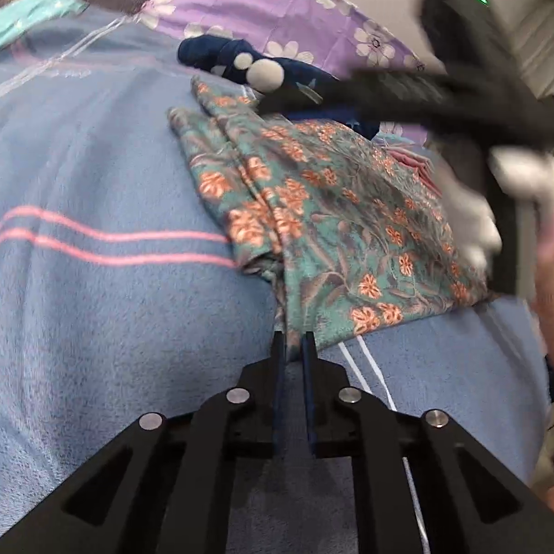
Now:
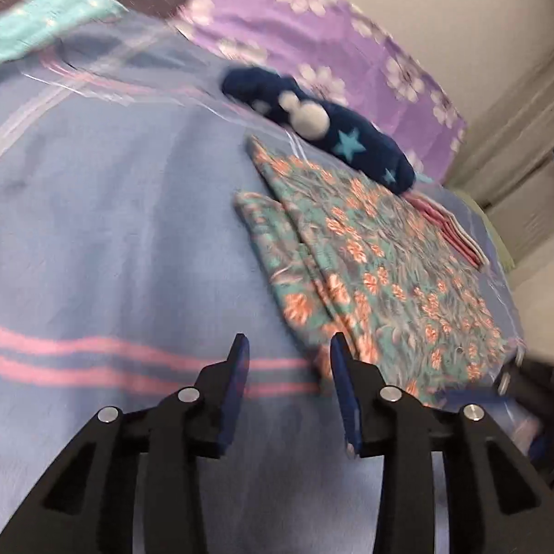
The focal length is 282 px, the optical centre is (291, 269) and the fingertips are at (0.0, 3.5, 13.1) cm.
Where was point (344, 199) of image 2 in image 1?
[290, 124]
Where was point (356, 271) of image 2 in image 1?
[292, 166]
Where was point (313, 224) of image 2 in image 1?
[243, 128]
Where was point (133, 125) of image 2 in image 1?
[88, 89]
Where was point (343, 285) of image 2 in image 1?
[265, 166]
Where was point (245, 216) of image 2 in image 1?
[175, 126]
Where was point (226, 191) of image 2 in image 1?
[164, 116]
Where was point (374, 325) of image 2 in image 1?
[311, 210]
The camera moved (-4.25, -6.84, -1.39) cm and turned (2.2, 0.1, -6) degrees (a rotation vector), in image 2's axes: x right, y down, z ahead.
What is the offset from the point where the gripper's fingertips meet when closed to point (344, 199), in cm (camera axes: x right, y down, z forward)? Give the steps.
Match in image 1: (290, 124)
Lens distortion: too large to triangulate
Estimated depth ≈ 29.5 cm
Right of the camera ≈ 5.7 cm
Down from the camera ≈ -7.5 cm
From the fingertips = (right, down, depth) − fingertips = (5.7, -7.5, 29.5) − (0.0, 3.5, 13.1) = (5.7, -11.0, 16.4) cm
Between the fingers? no
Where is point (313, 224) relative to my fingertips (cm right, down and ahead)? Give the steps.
Match in image 1: (243, 128)
Lens distortion: too large to triangulate
Estimated depth ≈ 22.1 cm
Right of the camera = (x − centre x) × depth / focal length = (313 − 291) × 22.1 / 282 = 1.7 cm
Down from the camera = (y − centre y) × depth / focal length = (224 − 269) × 22.1 / 282 = -3.5 cm
From the fingertips = (right, down, depth) − fingertips = (1.7, -3.5, 22.1) − (0.0, 3.5, 13.1) = (1.7, -7.0, 9.0) cm
Between the fingers? no
